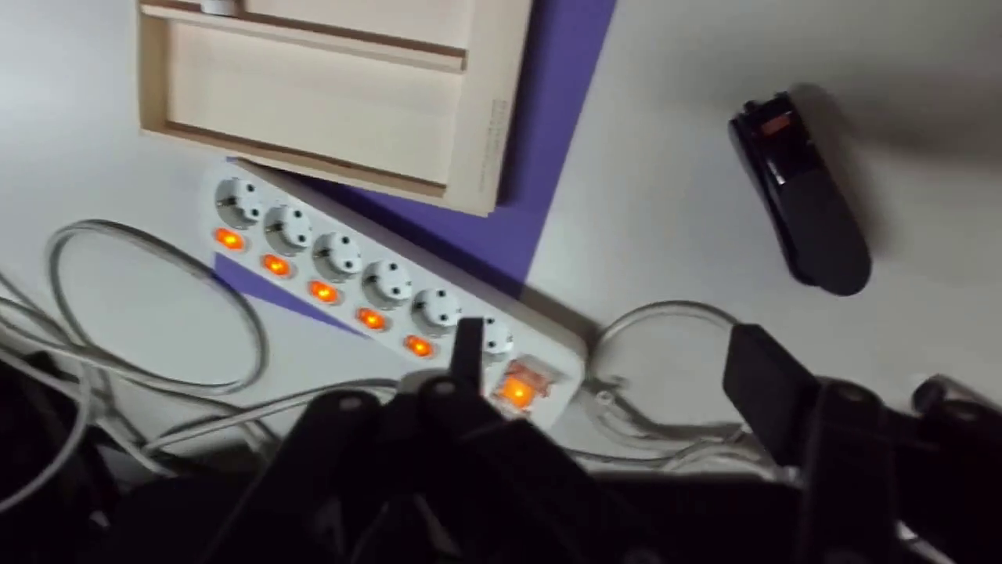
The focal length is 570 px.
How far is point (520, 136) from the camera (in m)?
0.41
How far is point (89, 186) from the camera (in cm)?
48.7
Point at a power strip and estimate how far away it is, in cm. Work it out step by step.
Pixel: (346, 265)
Opposite edges: (204, 191), (575, 393)
Span in pixels = √((575 - 204)² + (393 - 191)²) = 422 px
Real span ≈ 31.4 cm
Depth = focal length · real span / span in pixels = 570 · 31.4 / 422 = 42.4 cm
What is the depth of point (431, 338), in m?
0.43
